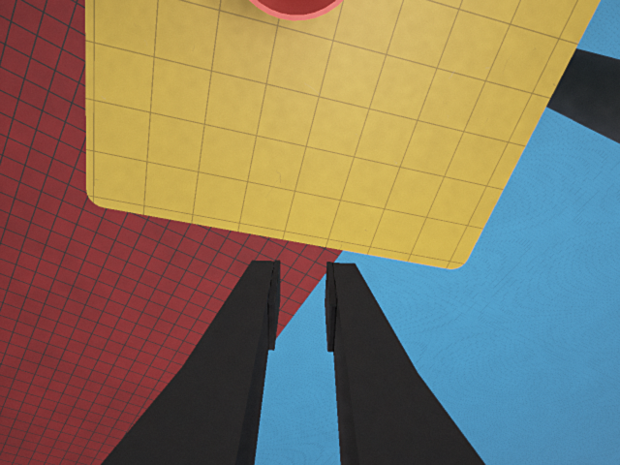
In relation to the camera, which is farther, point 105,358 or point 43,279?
point 105,358

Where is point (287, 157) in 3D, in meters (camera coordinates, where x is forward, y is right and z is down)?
(0.416, -0.022, -0.071)

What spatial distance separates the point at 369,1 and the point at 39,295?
0.45 metres

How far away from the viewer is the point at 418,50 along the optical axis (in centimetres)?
37.4

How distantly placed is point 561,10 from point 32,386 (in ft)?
2.30

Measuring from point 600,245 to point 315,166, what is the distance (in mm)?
1317

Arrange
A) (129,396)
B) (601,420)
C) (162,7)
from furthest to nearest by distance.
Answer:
(601,420)
(129,396)
(162,7)

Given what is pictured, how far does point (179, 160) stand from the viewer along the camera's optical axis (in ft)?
1.35

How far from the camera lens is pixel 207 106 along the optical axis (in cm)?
38.7

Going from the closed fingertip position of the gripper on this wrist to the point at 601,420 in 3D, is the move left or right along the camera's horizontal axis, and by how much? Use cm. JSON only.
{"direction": "right", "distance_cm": 123.0}

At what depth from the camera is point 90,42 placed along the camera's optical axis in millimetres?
355

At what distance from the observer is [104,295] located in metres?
0.49

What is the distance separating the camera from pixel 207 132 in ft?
1.31

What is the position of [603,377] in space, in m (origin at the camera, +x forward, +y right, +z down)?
(1.700, 1.139, 0.563)

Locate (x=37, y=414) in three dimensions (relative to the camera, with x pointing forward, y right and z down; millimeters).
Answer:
(577, -360, 240)

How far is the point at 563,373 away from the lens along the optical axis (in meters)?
1.67

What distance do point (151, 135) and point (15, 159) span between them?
128mm

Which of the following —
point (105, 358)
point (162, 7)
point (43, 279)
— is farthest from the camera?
point (105, 358)

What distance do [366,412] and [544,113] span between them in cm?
127.3

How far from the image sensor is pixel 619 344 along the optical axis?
161.0cm

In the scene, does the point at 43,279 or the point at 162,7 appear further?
the point at 43,279

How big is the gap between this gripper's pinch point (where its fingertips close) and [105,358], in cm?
48.6

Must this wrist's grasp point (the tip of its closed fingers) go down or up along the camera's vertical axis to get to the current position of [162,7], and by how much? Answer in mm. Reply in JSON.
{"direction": "up", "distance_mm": 194}

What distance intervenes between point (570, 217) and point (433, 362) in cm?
68.0

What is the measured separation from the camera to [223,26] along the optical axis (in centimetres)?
35.5

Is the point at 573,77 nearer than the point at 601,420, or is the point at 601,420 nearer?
the point at 573,77

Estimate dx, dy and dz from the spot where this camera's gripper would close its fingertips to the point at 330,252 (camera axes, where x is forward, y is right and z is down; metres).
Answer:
(0.335, 0.025, 0.006)
